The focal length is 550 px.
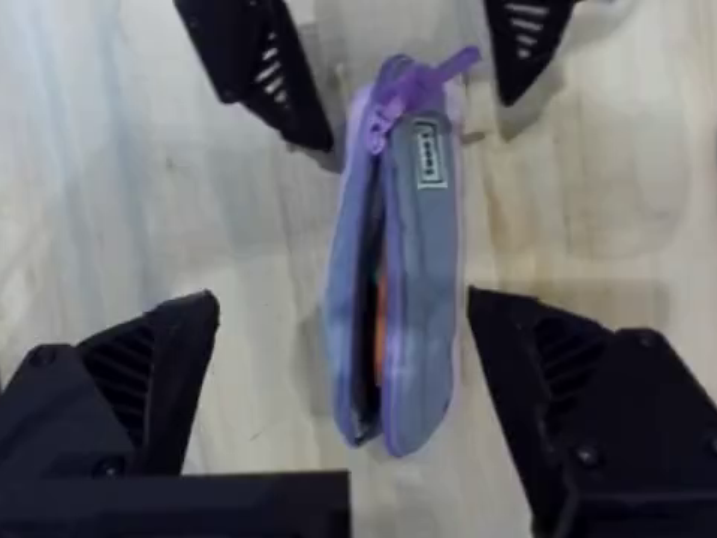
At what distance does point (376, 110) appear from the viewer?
0.867 ft

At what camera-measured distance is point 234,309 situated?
385mm

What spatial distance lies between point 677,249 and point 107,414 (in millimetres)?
338

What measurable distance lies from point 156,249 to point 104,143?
0.283 feet

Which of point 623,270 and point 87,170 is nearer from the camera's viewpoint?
point 623,270

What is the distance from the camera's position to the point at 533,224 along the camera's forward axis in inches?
13.89

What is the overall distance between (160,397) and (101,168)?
0.310 m

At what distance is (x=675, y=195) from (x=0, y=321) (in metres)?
0.482

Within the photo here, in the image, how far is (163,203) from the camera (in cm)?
38.6

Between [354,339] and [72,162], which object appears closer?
[354,339]

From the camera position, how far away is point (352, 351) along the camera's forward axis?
29.3cm

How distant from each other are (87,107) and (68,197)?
6.7 centimetres

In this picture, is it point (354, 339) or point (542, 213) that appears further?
point (542, 213)

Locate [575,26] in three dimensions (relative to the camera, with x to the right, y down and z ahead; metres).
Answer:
(0.134, -0.151, 0.341)

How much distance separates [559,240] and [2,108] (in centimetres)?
40.9

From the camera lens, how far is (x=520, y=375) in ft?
0.472

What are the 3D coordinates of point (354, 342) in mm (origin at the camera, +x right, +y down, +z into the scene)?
(-3, 39, 293)

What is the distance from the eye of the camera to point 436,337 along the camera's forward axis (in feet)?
0.975

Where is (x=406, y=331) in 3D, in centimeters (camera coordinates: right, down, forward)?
(2.4, 3.1, 27.4)

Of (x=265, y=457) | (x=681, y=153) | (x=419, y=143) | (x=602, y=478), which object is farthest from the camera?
(x=265, y=457)

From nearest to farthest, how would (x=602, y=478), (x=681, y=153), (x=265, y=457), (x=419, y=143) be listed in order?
(x=602, y=478) → (x=419, y=143) → (x=681, y=153) → (x=265, y=457)

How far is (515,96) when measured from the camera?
0.901 ft

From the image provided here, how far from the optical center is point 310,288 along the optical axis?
14.82 inches
